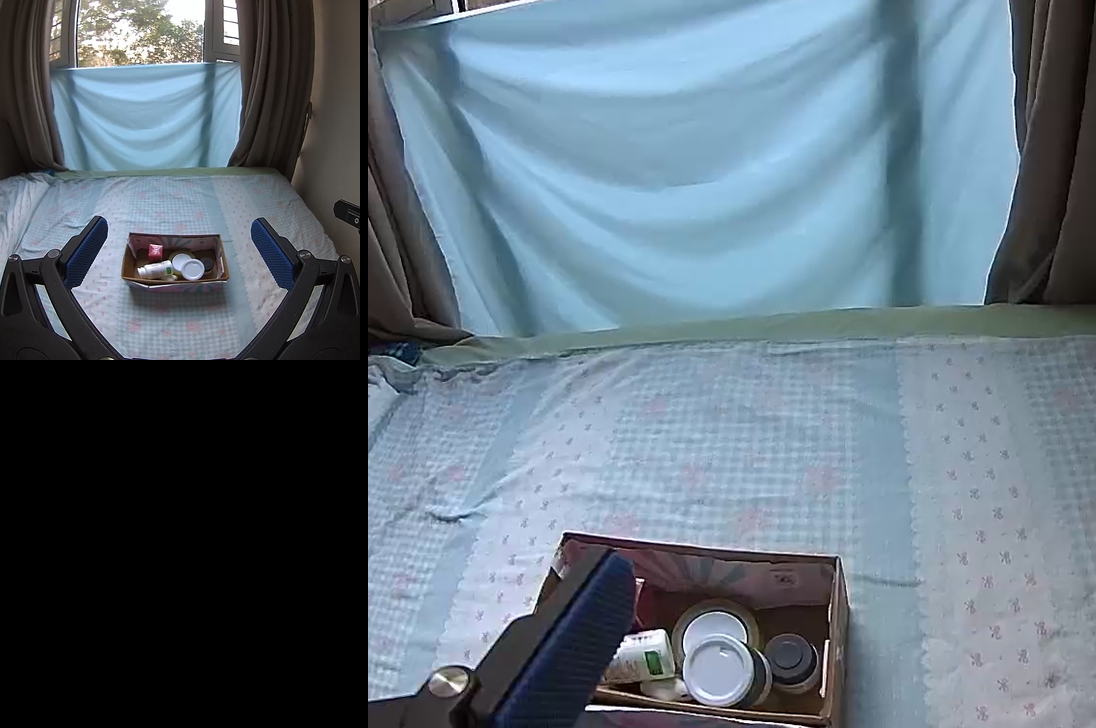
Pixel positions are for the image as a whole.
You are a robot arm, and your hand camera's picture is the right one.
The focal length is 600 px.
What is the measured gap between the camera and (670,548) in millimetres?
595

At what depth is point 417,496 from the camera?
879 millimetres

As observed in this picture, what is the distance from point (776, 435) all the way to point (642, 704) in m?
0.423

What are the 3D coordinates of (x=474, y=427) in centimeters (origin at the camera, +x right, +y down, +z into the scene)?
(-45.8, 10.3, 97.5)

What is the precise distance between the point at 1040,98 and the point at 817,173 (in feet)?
1.487

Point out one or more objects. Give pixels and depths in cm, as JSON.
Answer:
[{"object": "cardboard box", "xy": [838, 642], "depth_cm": 47.5}, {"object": "dark-lidded jar", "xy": [791, 659], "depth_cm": 51.4}]

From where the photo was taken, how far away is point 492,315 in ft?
4.744

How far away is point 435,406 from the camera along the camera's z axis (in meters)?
1.047

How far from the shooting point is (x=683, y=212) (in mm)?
1170

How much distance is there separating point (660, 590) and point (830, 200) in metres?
0.772

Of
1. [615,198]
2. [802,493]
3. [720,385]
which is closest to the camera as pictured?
[802,493]

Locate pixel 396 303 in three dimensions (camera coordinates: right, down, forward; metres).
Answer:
(-0.753, -0.135, 1.155)

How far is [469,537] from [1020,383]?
828mm

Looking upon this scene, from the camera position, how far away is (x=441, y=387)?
3.569 feet

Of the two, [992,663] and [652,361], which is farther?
[652,361]

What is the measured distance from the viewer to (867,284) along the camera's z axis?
1.193 meters

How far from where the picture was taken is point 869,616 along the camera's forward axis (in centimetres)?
57.9

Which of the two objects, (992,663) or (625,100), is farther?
(625,100)
